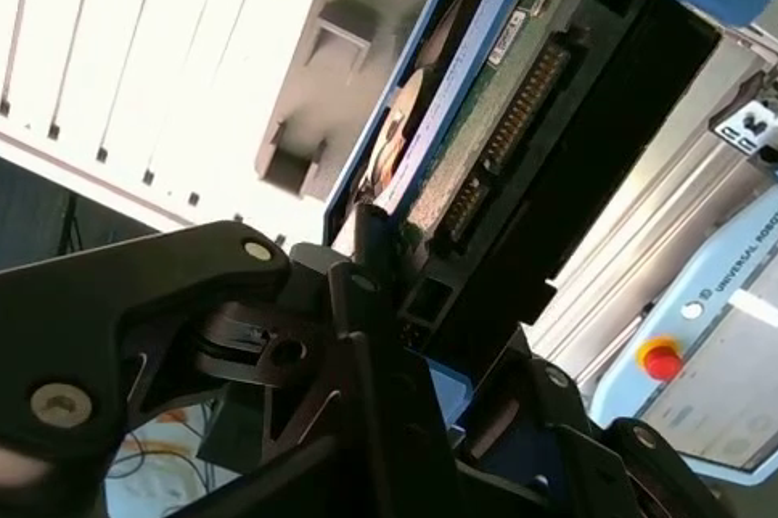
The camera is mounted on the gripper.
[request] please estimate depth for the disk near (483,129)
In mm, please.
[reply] Around 119 mm.
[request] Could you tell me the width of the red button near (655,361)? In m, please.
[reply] Around 0.037 m.
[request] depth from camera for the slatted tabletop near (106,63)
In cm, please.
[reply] Around 47.7 cm.
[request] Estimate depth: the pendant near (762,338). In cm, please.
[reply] Around 54.3 cm.
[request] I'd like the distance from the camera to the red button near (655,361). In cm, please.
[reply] Around 53.4 cm.
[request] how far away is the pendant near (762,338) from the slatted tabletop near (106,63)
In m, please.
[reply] Around 0.579 m.
